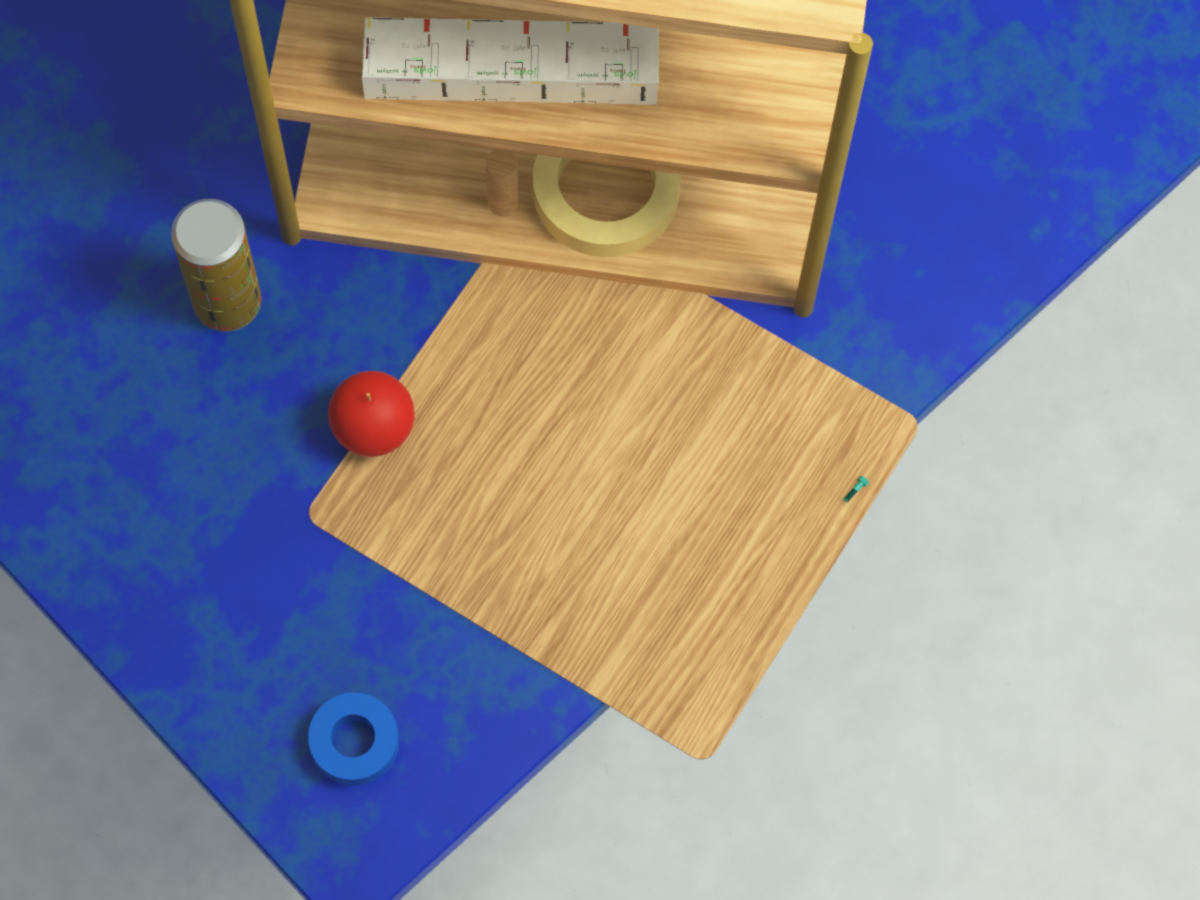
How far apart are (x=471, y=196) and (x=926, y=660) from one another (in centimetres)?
85.4

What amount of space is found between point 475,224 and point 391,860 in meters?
0.497

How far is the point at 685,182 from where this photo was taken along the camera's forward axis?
216.2 cm

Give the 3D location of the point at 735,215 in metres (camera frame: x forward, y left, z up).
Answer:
(2.153, -0.105, 0.182)

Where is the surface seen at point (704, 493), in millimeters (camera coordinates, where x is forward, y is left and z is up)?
(2090, -79, -33)

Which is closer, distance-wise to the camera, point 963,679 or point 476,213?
point 476,213

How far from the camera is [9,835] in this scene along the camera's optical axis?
8.849ft

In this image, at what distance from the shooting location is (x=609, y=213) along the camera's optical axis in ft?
7.061

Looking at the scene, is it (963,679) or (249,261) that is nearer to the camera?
(249,261)

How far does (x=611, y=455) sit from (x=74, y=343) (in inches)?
16.59

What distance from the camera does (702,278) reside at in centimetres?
213.5

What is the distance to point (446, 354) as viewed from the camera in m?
2.126

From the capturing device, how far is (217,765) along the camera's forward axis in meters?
2.015

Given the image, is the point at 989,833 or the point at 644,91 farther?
the point at 989,833

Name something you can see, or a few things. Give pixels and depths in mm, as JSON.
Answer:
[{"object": "cylinder", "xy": [502, 182], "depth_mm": 2092}, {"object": "box", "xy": [510, 61], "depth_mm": 1927}]

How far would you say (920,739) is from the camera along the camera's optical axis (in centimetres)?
274.5

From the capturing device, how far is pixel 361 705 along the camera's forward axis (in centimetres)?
201.2

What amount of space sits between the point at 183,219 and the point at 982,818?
111.0 cm
